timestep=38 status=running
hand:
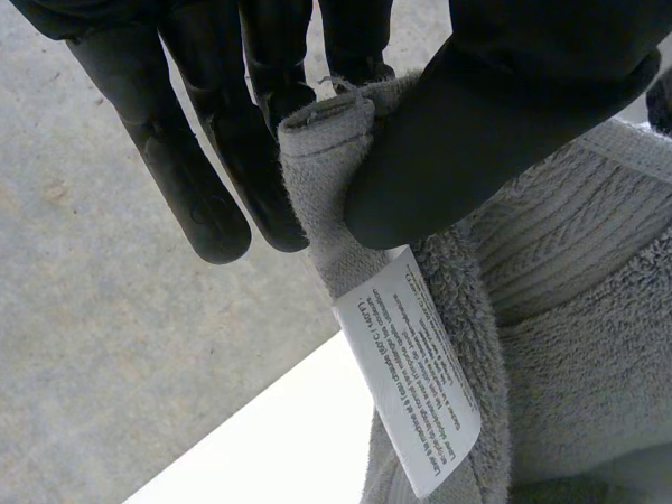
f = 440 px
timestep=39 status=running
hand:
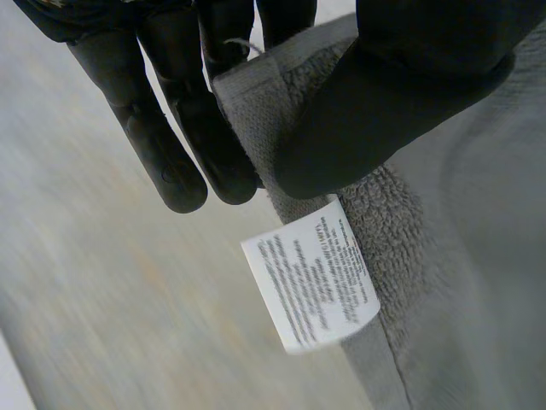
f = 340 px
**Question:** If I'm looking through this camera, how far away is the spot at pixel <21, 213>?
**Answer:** 582 mm

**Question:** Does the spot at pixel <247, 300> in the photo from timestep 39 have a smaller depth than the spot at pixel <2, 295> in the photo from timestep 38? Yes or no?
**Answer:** yes

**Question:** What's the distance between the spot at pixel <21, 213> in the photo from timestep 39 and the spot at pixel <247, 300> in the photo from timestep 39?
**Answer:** 430 mm

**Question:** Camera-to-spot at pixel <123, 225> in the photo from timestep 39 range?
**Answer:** 558 mm

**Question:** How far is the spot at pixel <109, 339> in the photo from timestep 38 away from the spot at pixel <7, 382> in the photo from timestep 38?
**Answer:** 132 mm

